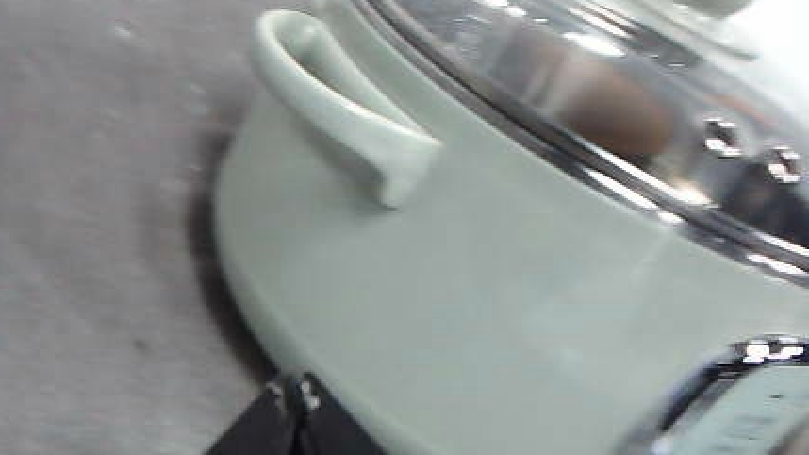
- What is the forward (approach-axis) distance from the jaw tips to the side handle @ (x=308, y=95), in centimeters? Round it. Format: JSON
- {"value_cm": 12}
